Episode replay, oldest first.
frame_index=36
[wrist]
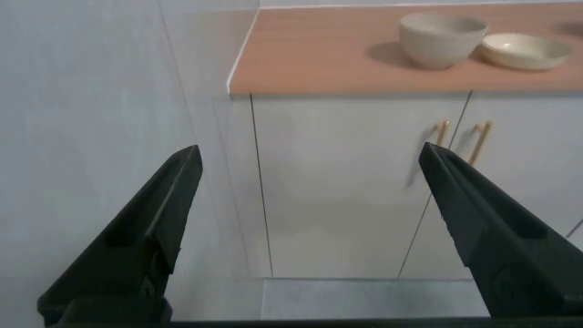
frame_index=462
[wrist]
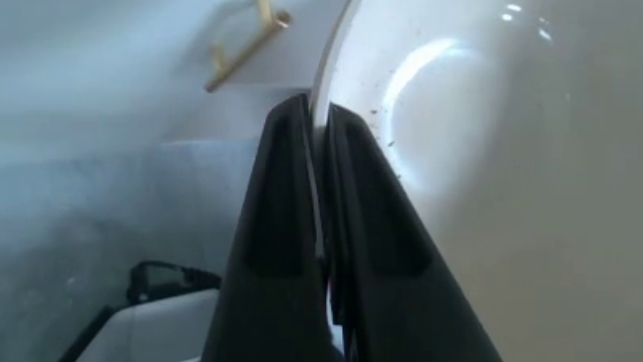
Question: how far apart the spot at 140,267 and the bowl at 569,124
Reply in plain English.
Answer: approx 81.4 cm

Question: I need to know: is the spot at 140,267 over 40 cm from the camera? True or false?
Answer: True

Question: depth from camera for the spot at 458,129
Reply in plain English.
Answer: Roughly 18.0 cm.

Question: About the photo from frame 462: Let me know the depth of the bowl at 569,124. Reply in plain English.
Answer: 18.4 cm or so.

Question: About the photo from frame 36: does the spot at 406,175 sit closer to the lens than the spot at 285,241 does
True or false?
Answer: True

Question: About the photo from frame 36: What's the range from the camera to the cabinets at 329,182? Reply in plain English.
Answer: I'd say 62.6 cm.

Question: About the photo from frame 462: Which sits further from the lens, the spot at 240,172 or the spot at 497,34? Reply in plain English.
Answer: It would be the spot at 240,172.

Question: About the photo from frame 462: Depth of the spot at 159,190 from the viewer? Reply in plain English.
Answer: The spot at 159,190 sits about 92.7 cm away.

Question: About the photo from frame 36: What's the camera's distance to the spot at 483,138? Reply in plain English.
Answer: About 54.6 cm from the camera.

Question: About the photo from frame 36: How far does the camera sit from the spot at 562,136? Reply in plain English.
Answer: The depth is 54.8 cm.

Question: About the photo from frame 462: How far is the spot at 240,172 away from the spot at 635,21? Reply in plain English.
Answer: 89.2 cm or so.

